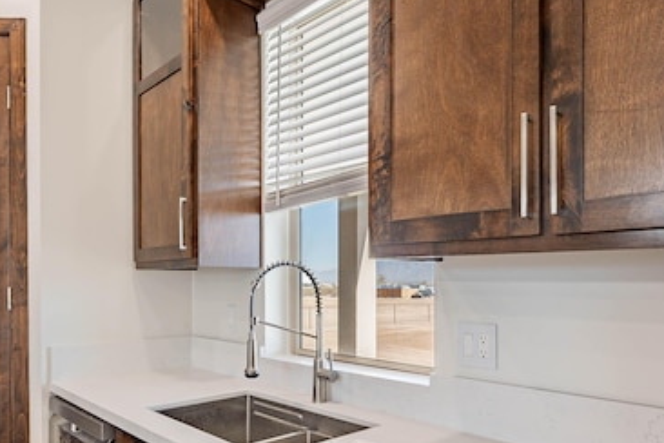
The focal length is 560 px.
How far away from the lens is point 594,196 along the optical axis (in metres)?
0.92

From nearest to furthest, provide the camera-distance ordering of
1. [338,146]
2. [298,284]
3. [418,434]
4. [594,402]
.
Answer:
[594,402], [418,434], [338,146], [298,284]

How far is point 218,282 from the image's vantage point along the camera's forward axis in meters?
2.54

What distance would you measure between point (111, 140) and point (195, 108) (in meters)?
0.63

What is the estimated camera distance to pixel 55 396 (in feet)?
7.17

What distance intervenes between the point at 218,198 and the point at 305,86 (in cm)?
52

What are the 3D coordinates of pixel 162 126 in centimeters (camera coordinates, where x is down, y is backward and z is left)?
(-37, -230, 67)

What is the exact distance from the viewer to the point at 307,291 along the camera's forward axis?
89.3 inches

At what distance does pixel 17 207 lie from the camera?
7.49ft

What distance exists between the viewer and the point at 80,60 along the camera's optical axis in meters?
2.46

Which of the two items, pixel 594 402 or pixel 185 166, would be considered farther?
pixel 185 166

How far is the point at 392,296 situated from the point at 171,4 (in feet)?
4.78

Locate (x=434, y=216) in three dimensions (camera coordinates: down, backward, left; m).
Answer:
(-0.01, -1.17, -0.21)

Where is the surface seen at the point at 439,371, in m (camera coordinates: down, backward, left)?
(0.41, -1.49, -0.29)

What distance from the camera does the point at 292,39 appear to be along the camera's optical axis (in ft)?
7.25

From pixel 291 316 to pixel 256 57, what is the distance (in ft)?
3.44

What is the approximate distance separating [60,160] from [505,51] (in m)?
1.93

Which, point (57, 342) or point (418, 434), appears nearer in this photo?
point (418, 434)

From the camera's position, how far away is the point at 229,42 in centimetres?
223

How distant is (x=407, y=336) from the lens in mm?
1861

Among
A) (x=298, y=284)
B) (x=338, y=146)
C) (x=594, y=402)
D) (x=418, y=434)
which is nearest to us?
(x=594, y=402)

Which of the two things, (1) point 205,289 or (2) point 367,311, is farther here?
(1) point 205,289

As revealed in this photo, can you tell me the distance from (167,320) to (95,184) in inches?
26.8
